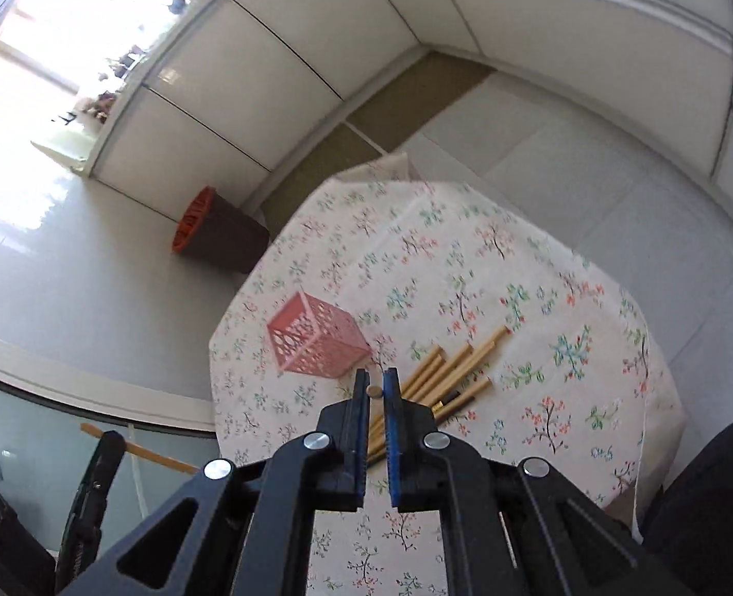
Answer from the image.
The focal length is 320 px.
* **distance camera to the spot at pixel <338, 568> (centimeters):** 31
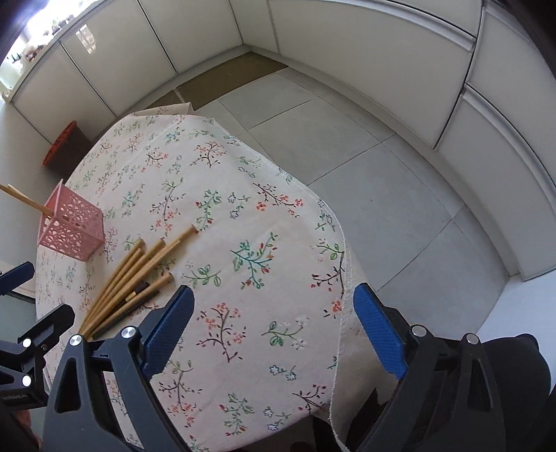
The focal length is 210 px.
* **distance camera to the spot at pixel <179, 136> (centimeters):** 30
